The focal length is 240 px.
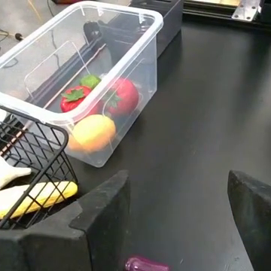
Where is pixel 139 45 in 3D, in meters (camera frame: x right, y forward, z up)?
(0.007, 0.350, 0.128)

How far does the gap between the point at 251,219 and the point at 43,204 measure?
327 mm

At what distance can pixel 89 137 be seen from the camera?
1.135ft

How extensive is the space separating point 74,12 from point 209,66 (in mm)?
290

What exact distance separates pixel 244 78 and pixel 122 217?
473mm

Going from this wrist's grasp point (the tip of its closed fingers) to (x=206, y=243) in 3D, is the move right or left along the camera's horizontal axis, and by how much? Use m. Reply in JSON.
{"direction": "right", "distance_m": 0.073}

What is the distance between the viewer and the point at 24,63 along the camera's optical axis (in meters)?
0.403

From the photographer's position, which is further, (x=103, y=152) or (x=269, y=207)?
(x=103, y=152)

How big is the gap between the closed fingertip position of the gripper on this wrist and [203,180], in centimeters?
27.4

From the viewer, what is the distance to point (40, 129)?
0.331m

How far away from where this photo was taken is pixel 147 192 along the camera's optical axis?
1.212ft

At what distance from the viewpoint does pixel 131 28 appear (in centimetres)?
44.2

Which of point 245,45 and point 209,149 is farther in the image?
point 245,45

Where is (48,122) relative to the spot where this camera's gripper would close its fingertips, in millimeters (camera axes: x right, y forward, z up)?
(-120, 184, 35)

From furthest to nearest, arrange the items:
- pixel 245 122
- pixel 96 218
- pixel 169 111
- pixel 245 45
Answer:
1. pixel 245 45
2. pixel 169 111
3. pixel 245 122
4. pixel 96 218

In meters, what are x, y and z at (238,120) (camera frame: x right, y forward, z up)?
(0.185, 0.420, 0.026)

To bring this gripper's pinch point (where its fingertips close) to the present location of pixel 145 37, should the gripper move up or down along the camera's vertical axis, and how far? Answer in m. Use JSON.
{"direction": "up", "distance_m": 0.165}

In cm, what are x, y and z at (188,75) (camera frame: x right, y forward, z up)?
(11.2, 51.2, 12.7)

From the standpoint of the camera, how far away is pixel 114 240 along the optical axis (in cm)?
8.1

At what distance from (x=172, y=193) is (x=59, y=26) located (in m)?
0.342

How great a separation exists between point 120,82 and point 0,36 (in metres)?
2.732

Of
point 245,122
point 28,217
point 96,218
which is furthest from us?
point 245,122

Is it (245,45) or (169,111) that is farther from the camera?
(245,45)

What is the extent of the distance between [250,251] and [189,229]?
260 mm

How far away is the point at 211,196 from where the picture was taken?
0.347 meters

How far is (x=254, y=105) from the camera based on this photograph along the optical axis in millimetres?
435

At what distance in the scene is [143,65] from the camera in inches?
15.77
